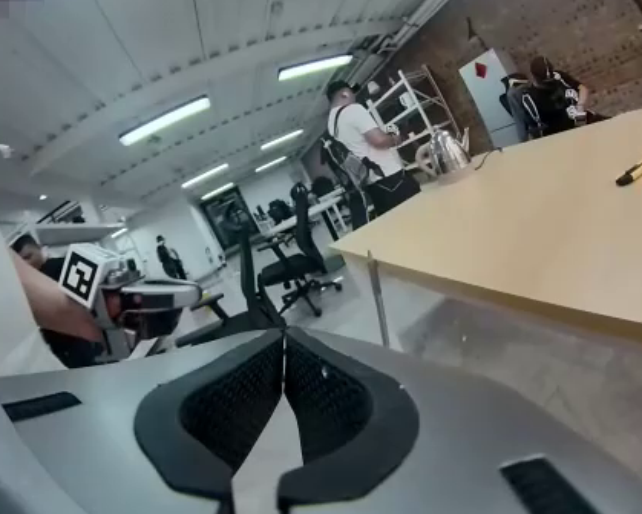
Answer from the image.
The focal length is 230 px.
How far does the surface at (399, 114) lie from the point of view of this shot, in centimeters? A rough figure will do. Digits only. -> 309
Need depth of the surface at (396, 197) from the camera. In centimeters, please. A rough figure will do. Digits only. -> 145
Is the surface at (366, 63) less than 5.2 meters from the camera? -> yes
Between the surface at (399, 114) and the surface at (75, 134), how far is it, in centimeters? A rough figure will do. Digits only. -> 417
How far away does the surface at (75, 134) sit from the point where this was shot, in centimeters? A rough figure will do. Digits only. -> 128
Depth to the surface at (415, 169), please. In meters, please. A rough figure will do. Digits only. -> 3.33
